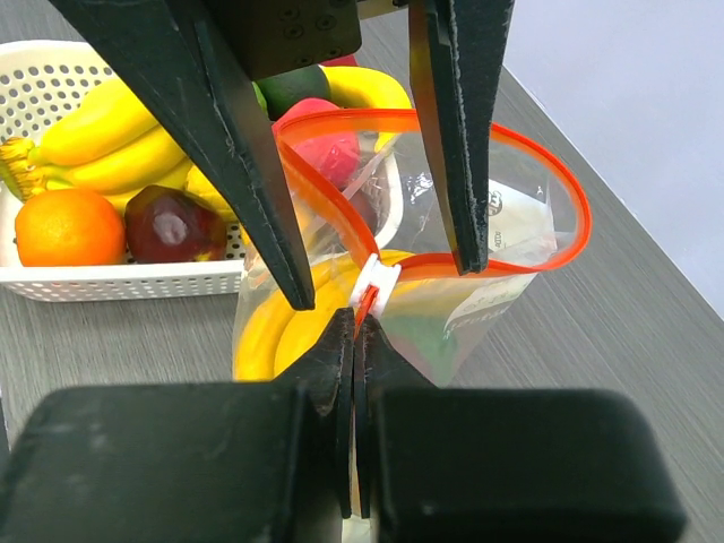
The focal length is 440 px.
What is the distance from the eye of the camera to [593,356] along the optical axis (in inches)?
18.21

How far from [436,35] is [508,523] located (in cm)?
9.3

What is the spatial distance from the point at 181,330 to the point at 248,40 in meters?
0.295

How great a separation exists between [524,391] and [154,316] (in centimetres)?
38.8

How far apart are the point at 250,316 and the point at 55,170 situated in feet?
0.856

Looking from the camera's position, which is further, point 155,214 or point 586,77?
point 586,77

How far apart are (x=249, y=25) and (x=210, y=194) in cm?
27.5

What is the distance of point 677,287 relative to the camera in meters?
0.543

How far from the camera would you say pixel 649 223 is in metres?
0.578

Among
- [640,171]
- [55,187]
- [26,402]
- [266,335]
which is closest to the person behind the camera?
[266,335]

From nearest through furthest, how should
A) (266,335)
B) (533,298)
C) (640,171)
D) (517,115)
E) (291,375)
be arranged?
(291,375) < (266,335) < (533,298) < (640,171) < (517,115)

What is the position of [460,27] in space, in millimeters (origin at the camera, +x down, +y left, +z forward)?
(-51, -20, 93)

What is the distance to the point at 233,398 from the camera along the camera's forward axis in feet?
0.115

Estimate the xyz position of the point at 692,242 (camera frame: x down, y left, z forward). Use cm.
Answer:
(-3.5, -40.6, 54.1)

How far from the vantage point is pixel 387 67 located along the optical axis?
0.625 m

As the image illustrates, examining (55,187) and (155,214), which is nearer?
(155,214)

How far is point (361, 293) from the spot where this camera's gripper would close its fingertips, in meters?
0.022

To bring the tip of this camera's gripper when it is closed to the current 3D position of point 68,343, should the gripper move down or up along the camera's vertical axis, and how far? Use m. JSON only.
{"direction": "down", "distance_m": 0.039}

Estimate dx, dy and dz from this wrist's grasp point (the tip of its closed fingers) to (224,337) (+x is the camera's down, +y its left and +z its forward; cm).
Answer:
(3.9, 11.6, 22.9)

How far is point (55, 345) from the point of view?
34.2 centimetres

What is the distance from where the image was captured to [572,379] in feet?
1.450

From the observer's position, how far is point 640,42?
52.5 cm

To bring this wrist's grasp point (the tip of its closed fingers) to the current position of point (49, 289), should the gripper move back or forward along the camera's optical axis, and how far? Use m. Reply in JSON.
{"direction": "forward", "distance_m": 0.168}

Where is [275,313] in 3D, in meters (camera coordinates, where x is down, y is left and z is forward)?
(0.020, 0.042, 0.209)

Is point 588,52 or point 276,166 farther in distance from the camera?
point 588,52

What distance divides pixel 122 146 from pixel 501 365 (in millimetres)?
389

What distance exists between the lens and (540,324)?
0.467 meters
